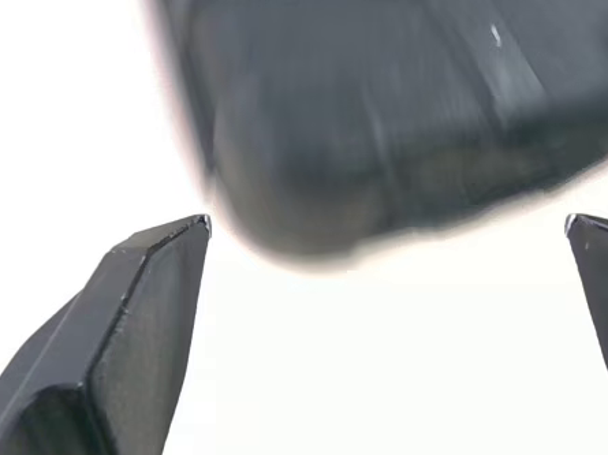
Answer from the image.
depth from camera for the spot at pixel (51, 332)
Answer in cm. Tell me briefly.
Seen from the camera, the spot at pixel (51, 332) lies at a depth of 7 centimeters.
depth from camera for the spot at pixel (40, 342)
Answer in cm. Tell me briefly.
Seen from the camera, the spot at pixel (40, 342) lies at a depth of 7 centimeters.
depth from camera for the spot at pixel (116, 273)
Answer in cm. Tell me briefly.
Seen from the camera, the spot at pixel (116, 273) lies at a depth of 7 centimeters.
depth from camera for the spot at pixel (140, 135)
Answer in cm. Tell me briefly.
Seen from the camera, the spot at pixel (140, 135) lies at a depth of 18 centimeters.
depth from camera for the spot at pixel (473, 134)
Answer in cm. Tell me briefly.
Seen from the camera, the spot at pixel (473, 134) lies at a depth of 14 centimeters.
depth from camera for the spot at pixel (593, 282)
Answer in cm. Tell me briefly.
Seen from the camera, the spot at pixel (593, 282) lies at a depth of 9 centimeters.
